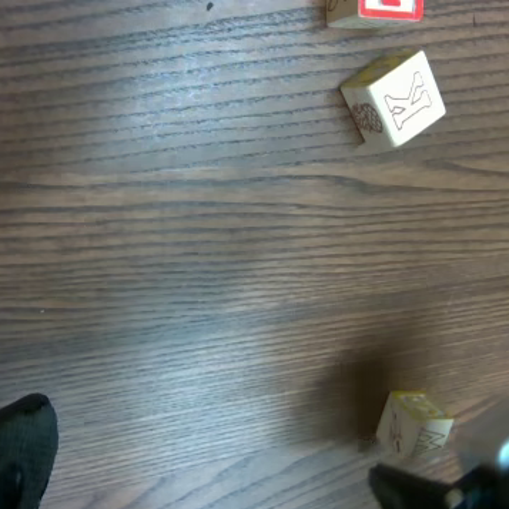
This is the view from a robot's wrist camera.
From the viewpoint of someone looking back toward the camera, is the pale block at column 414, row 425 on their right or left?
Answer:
left
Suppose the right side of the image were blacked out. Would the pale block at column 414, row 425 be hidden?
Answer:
yes
